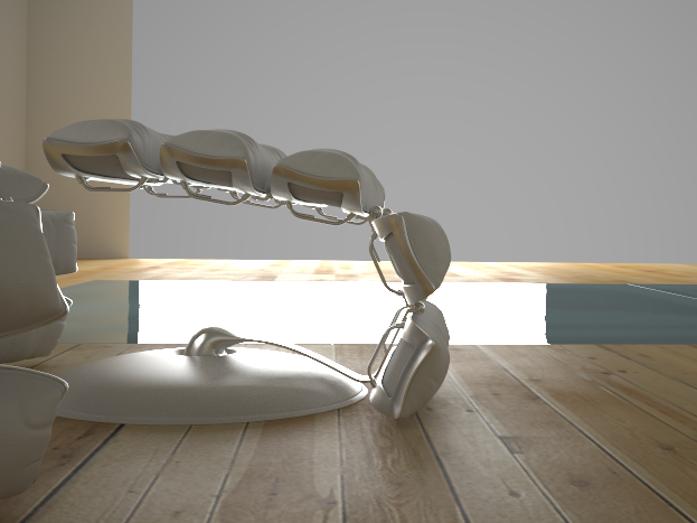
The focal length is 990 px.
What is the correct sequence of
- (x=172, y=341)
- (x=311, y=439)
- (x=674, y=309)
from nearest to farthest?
(x=311, y=439)
(x=172, y=341)
(x=674, y=309)

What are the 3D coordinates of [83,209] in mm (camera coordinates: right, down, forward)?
(-1908, -377, 7337)

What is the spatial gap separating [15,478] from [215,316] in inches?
80.1

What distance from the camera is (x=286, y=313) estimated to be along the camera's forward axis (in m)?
3.12

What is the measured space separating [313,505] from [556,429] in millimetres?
486

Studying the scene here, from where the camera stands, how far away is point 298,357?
67.5 inches

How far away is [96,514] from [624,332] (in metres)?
1.90

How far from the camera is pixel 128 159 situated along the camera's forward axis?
1.42m

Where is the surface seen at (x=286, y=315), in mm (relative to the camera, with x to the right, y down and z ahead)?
(-185, 162, 3049)

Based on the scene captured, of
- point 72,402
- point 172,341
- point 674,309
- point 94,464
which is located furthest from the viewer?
point 674,309

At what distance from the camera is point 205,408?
4.73ft

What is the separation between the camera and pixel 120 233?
735 centimetres

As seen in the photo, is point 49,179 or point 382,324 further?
point 49,179

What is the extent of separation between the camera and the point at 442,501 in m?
1.03

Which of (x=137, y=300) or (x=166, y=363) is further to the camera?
(x=137, y=300)

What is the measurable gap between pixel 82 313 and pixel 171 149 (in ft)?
5.92

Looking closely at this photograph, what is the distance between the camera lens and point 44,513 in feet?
3.27

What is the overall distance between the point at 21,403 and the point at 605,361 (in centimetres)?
139

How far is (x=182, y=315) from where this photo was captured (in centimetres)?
303

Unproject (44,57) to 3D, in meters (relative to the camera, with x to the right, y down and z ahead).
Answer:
(-2.19, -1.47, 7.29)

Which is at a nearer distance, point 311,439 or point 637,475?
point 637,475

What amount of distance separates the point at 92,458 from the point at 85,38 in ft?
21.4

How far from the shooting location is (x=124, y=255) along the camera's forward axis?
735 cm
